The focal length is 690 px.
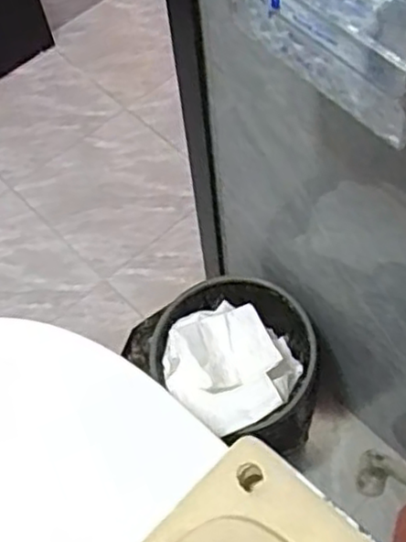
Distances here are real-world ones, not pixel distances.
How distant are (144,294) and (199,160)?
43.8 cm

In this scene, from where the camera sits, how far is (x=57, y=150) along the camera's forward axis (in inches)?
60.03

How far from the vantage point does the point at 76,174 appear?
147.7 centimetres

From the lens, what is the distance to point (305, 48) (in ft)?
1.584

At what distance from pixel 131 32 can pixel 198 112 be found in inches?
36.35

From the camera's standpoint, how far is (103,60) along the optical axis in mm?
1684

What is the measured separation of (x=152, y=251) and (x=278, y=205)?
0.455m

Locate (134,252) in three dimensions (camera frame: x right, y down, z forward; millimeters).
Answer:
(-133, -37, 1376)

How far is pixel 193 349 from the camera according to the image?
933 mm

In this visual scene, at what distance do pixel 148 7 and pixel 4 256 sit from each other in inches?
31.30

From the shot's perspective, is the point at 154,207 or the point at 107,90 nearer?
the point at 154,207

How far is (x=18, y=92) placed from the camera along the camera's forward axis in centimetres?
162.9

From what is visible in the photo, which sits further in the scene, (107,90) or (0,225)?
(107,90)

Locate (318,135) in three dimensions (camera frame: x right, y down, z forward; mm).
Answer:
(118, -137, 703)

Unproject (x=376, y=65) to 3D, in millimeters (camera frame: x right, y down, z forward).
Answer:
(115, -136, 455)

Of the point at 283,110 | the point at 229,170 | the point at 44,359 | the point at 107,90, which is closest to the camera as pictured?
the point at 283,110

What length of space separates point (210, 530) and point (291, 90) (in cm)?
46.4

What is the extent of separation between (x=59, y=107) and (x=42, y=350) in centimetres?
91.7

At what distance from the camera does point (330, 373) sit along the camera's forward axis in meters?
1.165

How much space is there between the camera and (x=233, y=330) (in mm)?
990

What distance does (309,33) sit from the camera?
18.61 inches

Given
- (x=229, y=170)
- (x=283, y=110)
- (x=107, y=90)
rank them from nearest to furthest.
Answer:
(x=283, y=110) < (x=229, y=170) < (x=107, y=90)
